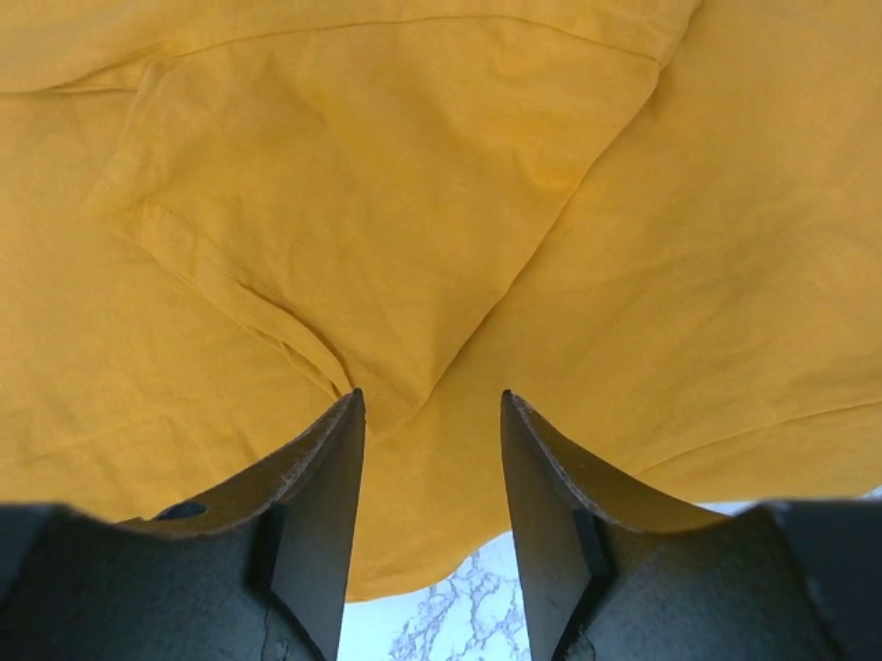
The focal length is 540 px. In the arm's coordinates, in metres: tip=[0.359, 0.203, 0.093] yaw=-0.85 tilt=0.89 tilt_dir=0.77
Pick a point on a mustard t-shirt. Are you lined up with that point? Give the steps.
Mustard t-shirt: pixel (598, 207)
Spot straight below the gripper: (444, 387)
Offset right in the picture ≈ 0.064 m
Offset up in the picture ≈ 0.074 m
Picture right, in the arm's axes = (cos(yaw), sin(yaw)) = (cos(-0.85), sin(-0.85)) = (0.660, -0.751)
Picture up, in the arm's axes = (-sin(yaw), cos(yaw)) = (0.751, 0.660)
Move = offset right × picture right + offset up × picture up = 0.064 × (0.660, -0.751) + 0.074 × (0.751, 0.660) = (0.098, 0.001) m
New position = tip + move = (0.359, 0.203) + (0.098, 0.001) = (0.457, 0.204) m
Distance to move = √(0.098² + 0.001²) = 0.098 m
Lined up (within 0.02 m)? 0.098 ≥ 0.02, so no
